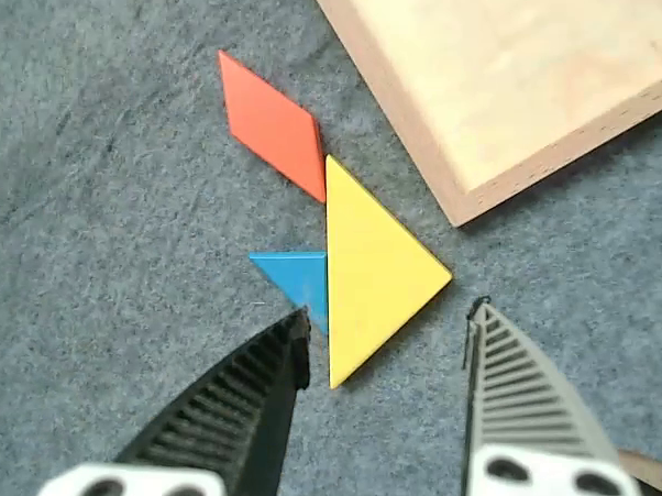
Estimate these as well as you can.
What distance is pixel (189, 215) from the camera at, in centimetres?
21.9 cm
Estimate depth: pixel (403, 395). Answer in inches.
8.1 in
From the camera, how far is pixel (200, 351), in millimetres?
225 mm
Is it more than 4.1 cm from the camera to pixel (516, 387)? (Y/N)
Y
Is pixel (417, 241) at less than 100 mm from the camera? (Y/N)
N
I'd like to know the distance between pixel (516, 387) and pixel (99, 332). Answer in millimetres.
203 mm
